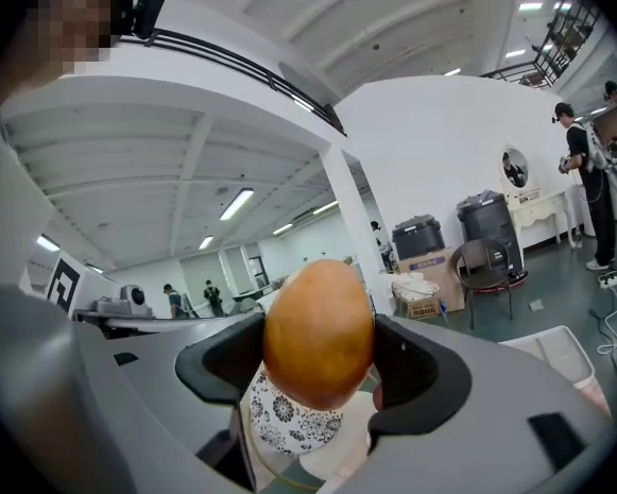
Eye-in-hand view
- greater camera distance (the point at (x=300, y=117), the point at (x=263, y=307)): the point at (x=263, y=307)
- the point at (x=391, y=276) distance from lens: 119 centimetres
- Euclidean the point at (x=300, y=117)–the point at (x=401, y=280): 186 centimetres
